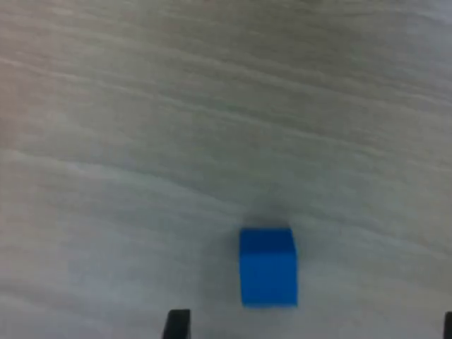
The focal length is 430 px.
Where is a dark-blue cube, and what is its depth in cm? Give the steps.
Location: (269, 280)
Opposite edges: (267, 228), (269, 306)
Span in the image = sqrt((269 - 267)**2 + (306 - 228)**2) = 78 px
True span ~ 3.7 cm
Depth = focal length * true span / span in the image = 430 * 3.7 / 78 = 20.4 cm
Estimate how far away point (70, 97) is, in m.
0.20
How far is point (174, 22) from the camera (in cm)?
19.1
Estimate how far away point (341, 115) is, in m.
0.20
